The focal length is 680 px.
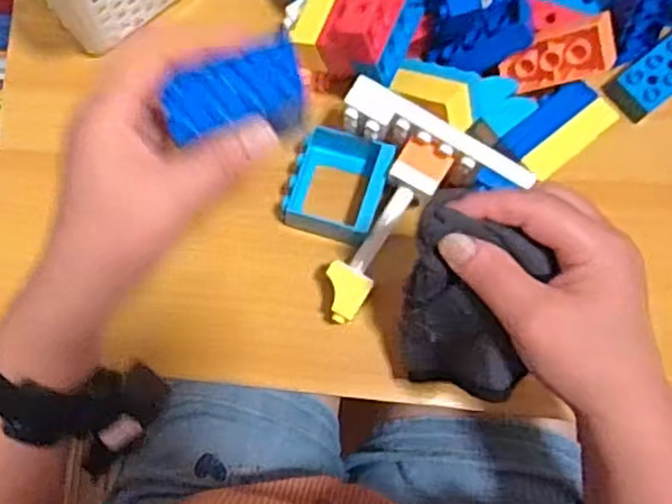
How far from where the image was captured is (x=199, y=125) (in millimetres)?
326

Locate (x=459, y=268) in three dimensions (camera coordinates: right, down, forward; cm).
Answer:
(6.0, 1.3, 39.0)

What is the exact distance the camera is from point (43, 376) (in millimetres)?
325

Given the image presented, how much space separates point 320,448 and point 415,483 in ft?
0.254

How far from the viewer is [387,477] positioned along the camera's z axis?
21.76 inches

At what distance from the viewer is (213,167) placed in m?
0.323

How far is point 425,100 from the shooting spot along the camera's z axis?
0.495 metres

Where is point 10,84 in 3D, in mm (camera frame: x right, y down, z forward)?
(-264, -134, 539)

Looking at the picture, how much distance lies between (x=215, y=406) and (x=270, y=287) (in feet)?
0.331

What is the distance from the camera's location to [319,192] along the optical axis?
640 millimetres

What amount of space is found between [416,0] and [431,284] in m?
0.216

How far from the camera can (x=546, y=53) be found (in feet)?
1.736

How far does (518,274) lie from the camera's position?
0.378 metres

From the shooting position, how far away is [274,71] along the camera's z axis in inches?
13.07

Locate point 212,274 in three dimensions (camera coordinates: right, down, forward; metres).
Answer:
(-0.095, 0.018, 0.510)
